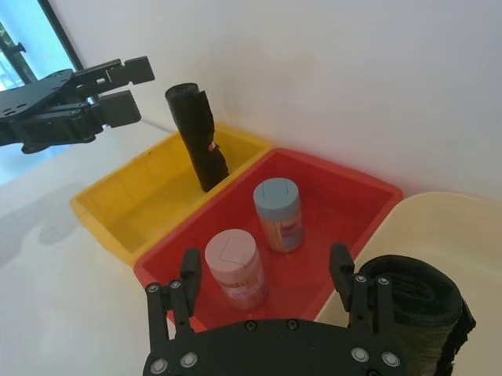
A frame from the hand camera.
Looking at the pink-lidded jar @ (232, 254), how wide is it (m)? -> roughly 0.043 m
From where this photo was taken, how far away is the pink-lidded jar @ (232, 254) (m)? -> roughly 0.287 m
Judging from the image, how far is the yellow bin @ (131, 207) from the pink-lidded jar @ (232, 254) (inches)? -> roughly 10.5 in
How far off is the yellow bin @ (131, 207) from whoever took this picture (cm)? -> roughly 48.7 cm
